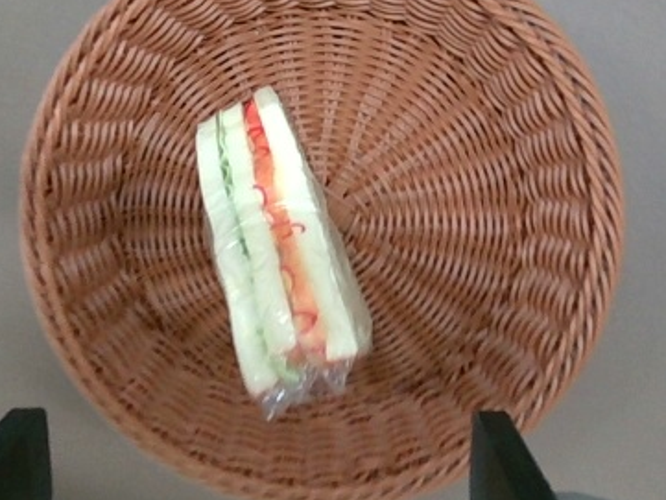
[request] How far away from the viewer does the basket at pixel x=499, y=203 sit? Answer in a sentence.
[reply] The distance from the camera to the basket at pixel x=499, y=203 is 385mm.
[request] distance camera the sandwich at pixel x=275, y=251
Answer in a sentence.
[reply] Relative to the camera, the sandwich at pixel x=275, y=251 sits at a depth of 301mm.
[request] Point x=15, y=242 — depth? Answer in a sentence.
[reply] Seen from the camera, point x=15, y=242 lies at a depth of 405mm.
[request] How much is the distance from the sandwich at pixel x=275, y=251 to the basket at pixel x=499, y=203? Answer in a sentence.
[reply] Going straight from the sandwich at pixel x=275, y=251 to the basket at pixel x=499, y=203 covers 143mm.
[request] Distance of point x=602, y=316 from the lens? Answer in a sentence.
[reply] Judging by eye, point x=602, y=316 is 350mm from the camera.
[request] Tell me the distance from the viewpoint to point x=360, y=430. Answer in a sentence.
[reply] The depth at point x=360, y=430 is 400mm.
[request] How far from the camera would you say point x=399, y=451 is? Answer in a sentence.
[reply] Seen from the camera, point x=399, y=451 lies at a depth of 385mm.
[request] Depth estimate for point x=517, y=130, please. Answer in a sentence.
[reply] In this image, the depth of point x=517, y=130 is roughly 371mm.
